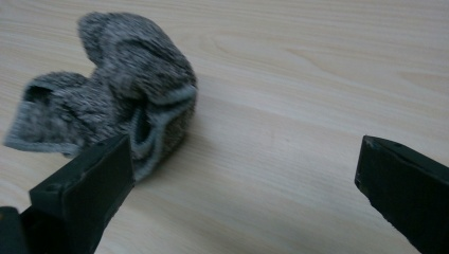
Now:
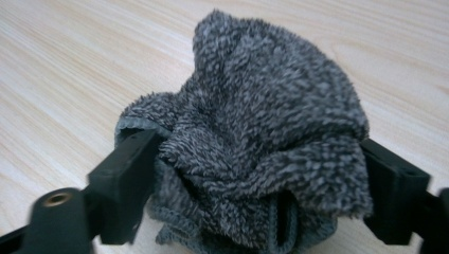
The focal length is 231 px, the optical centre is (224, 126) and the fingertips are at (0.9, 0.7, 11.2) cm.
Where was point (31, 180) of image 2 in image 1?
out of view
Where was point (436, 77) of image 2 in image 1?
[285, 43]
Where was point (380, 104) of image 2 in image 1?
[245, 67]
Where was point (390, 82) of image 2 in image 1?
[252, 52]
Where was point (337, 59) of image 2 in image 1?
[216, 45]
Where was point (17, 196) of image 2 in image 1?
out of view
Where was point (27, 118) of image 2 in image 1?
out of view
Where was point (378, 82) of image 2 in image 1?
[244, 53]
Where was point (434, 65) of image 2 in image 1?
[284, 36]
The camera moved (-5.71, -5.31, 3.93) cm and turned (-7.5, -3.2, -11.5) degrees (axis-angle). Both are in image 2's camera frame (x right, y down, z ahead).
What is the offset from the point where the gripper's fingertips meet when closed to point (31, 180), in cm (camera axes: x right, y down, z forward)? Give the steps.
In image 1: out of view, so can't triangulate
Estimated depth ~ 12.9 cm
Right of the camera = (x - centre x) * depth / focal length = (31 - 224) * 12.9 / 231 = -10.8 cm
Down from the camera = (y - centre y) * depth / focal length = (180 - 126) * 12.9 / 231 = 3.0 cm
From the fingertips = (right, down, depth) - fingertips = (-10.8, 3.0, 12.9) - (0.9, 0.7, 11.2) = (-11.7, 2.3, 1.7) cm
Would closing now pinch that exact spot? no
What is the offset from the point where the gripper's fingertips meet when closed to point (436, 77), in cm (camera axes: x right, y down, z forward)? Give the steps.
In image 1: (285, 43)
Lens distortion: small
Corrected for the turn = (285, 43) rotated by (7.5, 3.2, 11.5) degrees = (323, 22)
Shift in x = 323 - 436 = -113 px
Pixels from centre = 323 - 224 = 99 px
Depth = (focal length * move right - pixels from centre * move ahead) / shift = (231 * (-5.71) - 99 * 3.93) / (-113) = (-1319.01 - 389.07) / (-113) = -1708.08 / (-113) = 15.1 cm
Right of the camera = (x - centre x) * depth / focal length = (436 - 224) * 15.1 / 231 = 13.9 cm
Down from the camera = (y - centre y) * depth / focal length = (77 - 126) * 15.1 / 231 = -3.2 cm
From the fingertips = (right, down, depth) - fingertips = (13.9, -3.2, 15.1) - (0.9, 0.7, 11.2) = (13.0, -3.9, 3.9) cm
Would closing now pinch that exact spot? no
